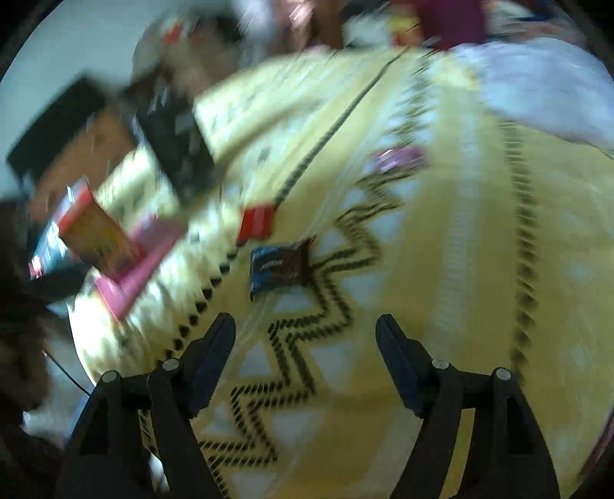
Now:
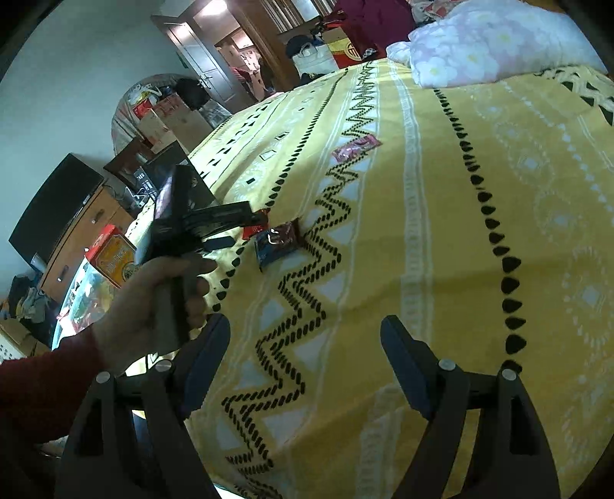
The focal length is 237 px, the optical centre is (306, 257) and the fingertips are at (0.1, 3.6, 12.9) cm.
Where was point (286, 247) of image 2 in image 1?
[288, 280]
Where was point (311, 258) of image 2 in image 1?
[316, 307]
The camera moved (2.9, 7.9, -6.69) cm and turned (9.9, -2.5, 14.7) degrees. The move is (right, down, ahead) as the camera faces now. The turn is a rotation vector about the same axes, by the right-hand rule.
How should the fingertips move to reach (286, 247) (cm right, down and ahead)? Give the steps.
Same point in image 1: (288, 280)
Lens distortion: small
With the camera's turn undone = (288, 280) rotated by (-9.9, 2.5, -14.7) degrees = (310, 325)
Shift in y = 325 - 247 = 78 px
Pixels from centre = 325 - 257 = 68 px
Depth = (focal length * move down - pixels from centre * move ahead) / shift = (237 * 7.9 - 68 * (-6.69)) / 78 = (1872.3 - (-454.92)) / 78 = 2327.22 / 78 = 29.8 cm
Right of the camera = (x - centre x) * depth / focal length = (286 - 306) * 29.8 / 237 = -2.5 cm
Down from the camera = (y - centre y) * depth / focal length = (247 - 257) * 29.8 / 237 = -1.3 cm
From the fingertips = (right, down, depth) - fingertips = (-2.5, -1.3, 29.8) - (0.1, 3.6, 12.9) = (-2.6, -4.9, 16.9) cm
Between the fingers? no
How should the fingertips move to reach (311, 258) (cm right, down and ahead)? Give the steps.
Same point in image 1: (316, 307)
Lens distortion: small
With the camera's turn undone = (316, 307) rotated by (-9.9, 2.5, -14.7) degrees = (346, 346)
Shift in y = 346 - 258 = 88 px
Pixels from centre = 346 - 257 = 89 px
Depth = (focal length * move down - pixels from centre * move ahead) / shift = (237 * 7.9 - 89 * (-6.69)) / 88 = (1872.3 - (-595.41)) / 88 = 2467.71 / 88 = 28.0 cm
Right of the camera = (x - centre x) * depth / focal length = (311 - 306) * 28.0 / 237 = 0.6 cm
Down from the camera = (y - centre y) * depth / focal length = (258 - 257) * 28.0 / 237 = 0.1 cm
From the fingertips = (right, down, depth) - fingertips = (0.6, 0.1, 28.0) - (0.1, 3.6, 12.9) = (0.5, -3.5, 15.1) cm
Between the fingers? no
